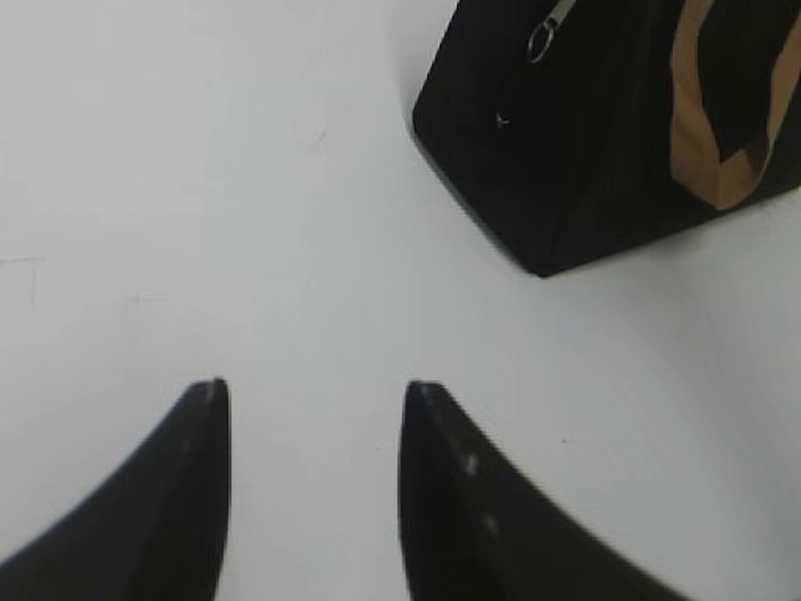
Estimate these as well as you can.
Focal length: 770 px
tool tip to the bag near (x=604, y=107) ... 9.2 in
